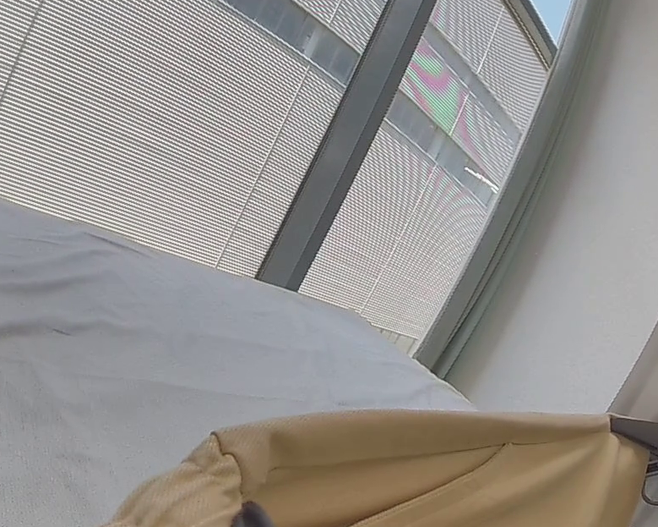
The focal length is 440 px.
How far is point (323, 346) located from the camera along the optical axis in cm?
106.2

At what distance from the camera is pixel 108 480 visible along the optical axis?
307 millimetres

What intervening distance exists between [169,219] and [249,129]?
0.391 metres

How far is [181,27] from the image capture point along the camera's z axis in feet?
3.600

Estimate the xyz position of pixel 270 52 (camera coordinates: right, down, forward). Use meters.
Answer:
(-0.161, -0.674, 1.322)

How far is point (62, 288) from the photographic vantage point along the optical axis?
58.1 cm

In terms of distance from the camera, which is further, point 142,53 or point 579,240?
point 579,240

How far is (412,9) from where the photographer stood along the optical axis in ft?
4.862

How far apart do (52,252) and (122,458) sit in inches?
20.31

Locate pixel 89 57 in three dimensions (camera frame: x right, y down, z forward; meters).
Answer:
(-0.594, -0.551, 0.959)

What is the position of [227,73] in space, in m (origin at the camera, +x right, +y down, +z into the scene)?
(-0.286, -0.583, 1.247)

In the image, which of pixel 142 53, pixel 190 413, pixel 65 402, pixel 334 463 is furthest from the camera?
pixel 142 53

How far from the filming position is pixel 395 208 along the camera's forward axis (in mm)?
1800

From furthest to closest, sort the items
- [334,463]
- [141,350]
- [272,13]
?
1. [272,13]
2. [141,350]
3. [334,463]

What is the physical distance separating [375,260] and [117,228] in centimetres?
104.0

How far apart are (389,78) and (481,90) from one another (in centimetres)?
65.3

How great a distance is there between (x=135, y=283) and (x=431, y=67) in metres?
1.437

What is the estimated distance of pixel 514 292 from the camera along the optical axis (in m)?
2.151

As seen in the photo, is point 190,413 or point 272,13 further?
point 272,13

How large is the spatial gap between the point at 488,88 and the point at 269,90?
1.115m

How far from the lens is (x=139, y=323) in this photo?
24.67 inches

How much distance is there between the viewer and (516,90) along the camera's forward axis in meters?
2.095

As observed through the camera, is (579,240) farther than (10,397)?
Yes
